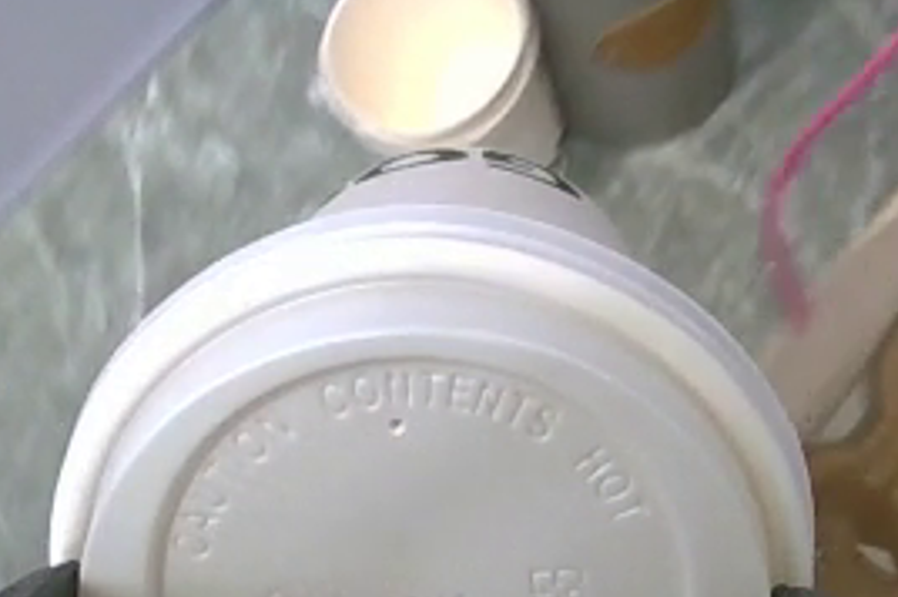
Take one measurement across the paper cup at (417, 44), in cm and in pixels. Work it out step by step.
Real size ≈ 9.2 cm
Edge pixels: (323, 39), (537, 52)
Size in the image = sqrt((537 - 323)^2 + (52 - 39)^2) = 214 px
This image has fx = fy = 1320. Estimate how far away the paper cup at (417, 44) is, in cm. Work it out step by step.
Distance = focal length * real size / size in the image = 1320 * 9.2 / 214 = 56.7 cm
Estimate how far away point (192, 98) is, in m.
0.721
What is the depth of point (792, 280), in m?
0.605
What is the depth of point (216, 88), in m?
0.719
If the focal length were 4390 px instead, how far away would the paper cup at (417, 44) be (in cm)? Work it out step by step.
Distance = focal length * real size / size in the image = 4390 * 9.2 / 214 = 188.7 cm
